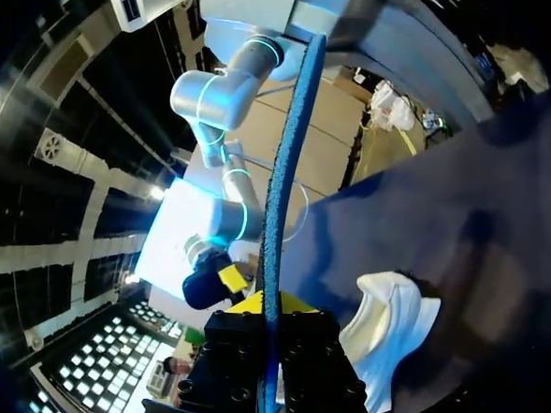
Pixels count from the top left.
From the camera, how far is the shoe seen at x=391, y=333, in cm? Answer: 15.8 centimeters.
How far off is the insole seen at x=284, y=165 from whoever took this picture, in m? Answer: 0.076 meters.
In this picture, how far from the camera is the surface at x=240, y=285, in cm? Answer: 24.1 centimeters.
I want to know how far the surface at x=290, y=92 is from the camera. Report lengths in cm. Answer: 234.6 centimeters.
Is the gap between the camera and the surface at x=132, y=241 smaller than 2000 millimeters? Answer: No.
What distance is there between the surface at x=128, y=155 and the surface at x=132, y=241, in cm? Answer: 266.6 centimeters.
